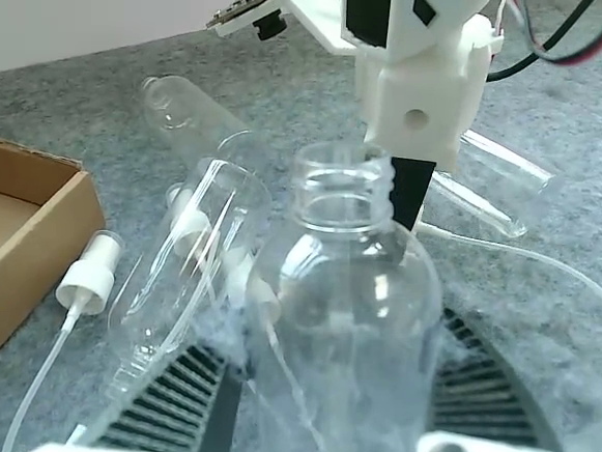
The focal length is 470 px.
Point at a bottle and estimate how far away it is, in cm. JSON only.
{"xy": [343, 347], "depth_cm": 11.4}
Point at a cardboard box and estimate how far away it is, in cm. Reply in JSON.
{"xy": [21, 209], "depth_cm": 27.3}
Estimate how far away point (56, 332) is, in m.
0.223
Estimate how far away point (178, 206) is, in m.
0.263
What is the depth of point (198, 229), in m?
0.241
